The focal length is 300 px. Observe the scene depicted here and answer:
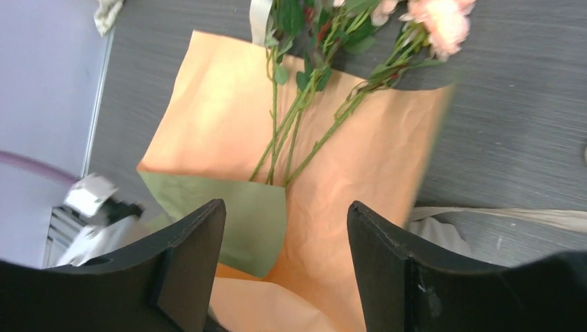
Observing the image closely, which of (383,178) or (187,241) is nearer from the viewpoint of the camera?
(187,241)

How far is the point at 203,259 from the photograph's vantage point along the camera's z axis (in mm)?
112

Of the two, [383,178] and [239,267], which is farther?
[239,267]

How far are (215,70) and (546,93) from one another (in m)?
0.432

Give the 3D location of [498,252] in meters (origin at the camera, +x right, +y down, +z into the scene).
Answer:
(0.234, 0.092, 0.332)

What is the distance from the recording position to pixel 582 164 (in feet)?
0.988

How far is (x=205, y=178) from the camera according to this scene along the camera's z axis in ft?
1.522

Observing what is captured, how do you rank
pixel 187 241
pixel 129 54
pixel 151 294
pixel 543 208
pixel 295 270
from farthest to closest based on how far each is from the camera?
pixel 129 54 → pixel 295 270 → pixel 543 208 → pixel 187 241 → pixel 151 294

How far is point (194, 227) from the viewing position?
10.4cm

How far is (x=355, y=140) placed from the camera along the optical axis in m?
0.391

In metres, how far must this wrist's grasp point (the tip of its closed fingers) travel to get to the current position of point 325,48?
0.261

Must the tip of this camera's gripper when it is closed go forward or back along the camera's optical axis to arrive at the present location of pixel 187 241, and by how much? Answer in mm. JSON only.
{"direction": "back", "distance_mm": 54}

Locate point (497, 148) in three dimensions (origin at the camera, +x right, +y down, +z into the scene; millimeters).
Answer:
(231, -24, 331)

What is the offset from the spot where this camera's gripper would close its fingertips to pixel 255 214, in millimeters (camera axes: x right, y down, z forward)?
(-46, 46, 277)

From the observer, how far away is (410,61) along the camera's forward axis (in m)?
0.358

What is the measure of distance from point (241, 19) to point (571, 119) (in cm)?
43.8

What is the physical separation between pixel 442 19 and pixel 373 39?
3.59 inches

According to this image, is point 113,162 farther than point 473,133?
Yes

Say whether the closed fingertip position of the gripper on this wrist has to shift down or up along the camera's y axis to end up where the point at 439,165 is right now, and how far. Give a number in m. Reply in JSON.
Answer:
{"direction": "up", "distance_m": 0.023}

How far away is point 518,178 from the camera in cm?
32.3

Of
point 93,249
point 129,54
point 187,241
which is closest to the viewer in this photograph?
point 187,241

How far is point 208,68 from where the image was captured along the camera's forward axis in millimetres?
489

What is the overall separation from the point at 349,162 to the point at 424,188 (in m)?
0.096

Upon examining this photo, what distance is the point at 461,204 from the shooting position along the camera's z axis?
347 mm

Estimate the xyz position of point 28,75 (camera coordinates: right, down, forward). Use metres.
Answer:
(-0.501, -0.182, 0.568)

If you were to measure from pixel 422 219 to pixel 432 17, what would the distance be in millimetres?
226

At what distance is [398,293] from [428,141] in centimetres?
29.2
